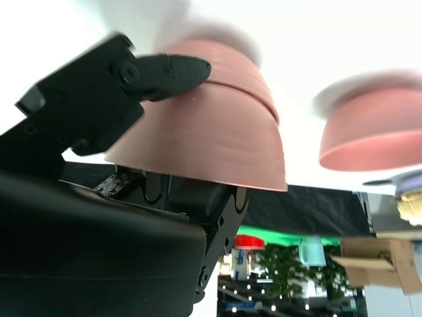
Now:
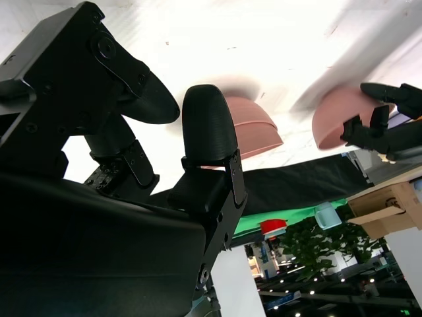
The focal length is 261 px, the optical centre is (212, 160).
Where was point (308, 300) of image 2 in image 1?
[267, 315]
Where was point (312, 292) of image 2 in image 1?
[273, 308]
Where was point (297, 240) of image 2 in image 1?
[276, 255]
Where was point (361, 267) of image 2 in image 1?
[329, 303]
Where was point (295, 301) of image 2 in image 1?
[255, 311]
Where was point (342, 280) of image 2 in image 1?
[306, 307]
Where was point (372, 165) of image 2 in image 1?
[379, 210]
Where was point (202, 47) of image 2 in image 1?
out of view
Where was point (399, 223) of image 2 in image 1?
[384, 279]
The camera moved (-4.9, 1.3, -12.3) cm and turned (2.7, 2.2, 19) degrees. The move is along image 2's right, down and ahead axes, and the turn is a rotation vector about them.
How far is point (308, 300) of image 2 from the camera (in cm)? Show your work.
Match in image 1: (267, 315)
Lens distortion: small
Corrected for the turn = (267, 315) rotated by (-2.7, -2.2, -19) degrees = (308, 305)
Parallax in y = 305 − 300 = 5 px, too small to triangulate
Estimated depth ≈ 551.7 cm
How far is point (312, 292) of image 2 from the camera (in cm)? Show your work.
Match in image 1: (273, 308)
Lens distortion: small
Corrected for the turn = (273, 308) rotated by (-2.7, -2.2, -19) degrees = (311, 296)
Parallax in y = 296 − 292 = 4 px, too small to triangulate
Estimated depth ≈ 549.1 cm
